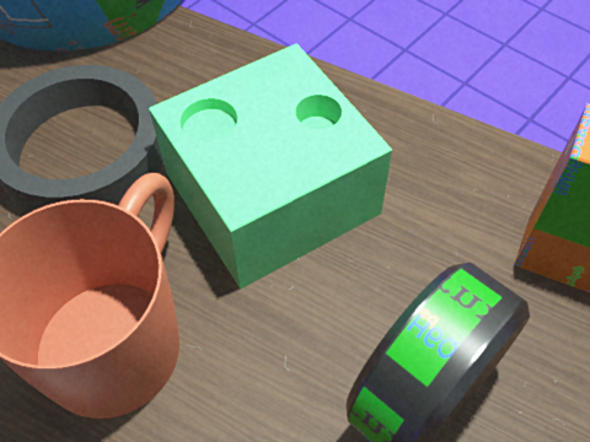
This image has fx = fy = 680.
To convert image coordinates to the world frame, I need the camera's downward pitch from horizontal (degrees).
57°
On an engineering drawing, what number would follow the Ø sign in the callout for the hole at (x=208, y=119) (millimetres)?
29 mm
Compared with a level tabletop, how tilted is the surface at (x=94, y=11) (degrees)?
73°
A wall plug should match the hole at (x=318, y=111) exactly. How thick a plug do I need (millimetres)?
24 mm
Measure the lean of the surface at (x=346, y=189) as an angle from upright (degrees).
0°
